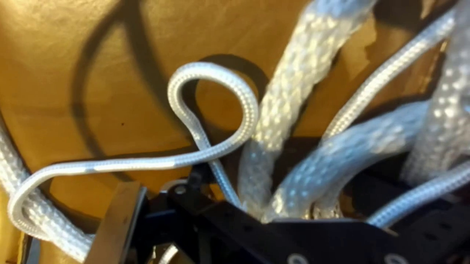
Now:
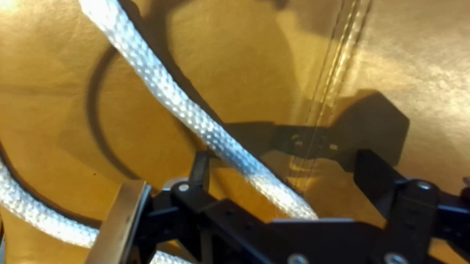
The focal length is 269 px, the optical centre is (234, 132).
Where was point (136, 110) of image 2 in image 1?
[164, 21]
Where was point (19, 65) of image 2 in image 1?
out of view
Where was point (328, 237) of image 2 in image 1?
on the gripper
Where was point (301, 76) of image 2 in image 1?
out of view
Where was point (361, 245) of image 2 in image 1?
on the gripper
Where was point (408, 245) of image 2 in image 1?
on the gripper
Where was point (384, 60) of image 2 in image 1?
out of view
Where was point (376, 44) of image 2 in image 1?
out of view
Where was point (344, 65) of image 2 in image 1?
out of view
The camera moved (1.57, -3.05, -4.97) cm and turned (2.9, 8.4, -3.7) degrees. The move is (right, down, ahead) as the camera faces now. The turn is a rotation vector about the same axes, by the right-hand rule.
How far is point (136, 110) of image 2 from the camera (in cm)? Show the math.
Match in image 1: (164, 21)
Lens distortion: small
Without the rotation = (164, 21) rotated by (-2.9, -8.4, 3.7) degrees = (129, 26)
Parallax in y = 26 - 110 = -84 px
Pixels from centre = 26 - 132 = -106 px
Depth = (focal length * move down - pixels from centre * move ahead) / parallax = (269 * (-3.05) - (-106) * (-4.97)) / (-84) = (-820.45 - 526.82) / (-84) = -1347.27 / (-84) = 16.0 cm
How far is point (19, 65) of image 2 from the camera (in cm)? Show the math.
Match in image 1: out of view, so can't triangulate
Estimated depth: about 15.6 cm
